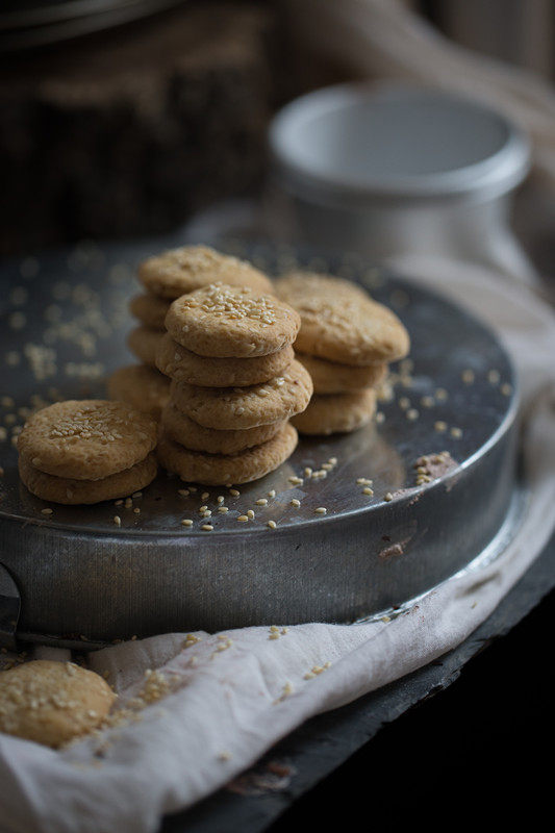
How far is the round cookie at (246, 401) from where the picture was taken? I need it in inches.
18.3 inches
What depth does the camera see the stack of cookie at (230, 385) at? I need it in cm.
46.7 centimetres
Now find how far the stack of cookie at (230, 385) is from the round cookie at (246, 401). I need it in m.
0.008 metres
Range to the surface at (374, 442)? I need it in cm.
51.6 centimetres
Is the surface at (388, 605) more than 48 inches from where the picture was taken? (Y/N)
N
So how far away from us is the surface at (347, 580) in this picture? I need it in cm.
48.4 centimetres
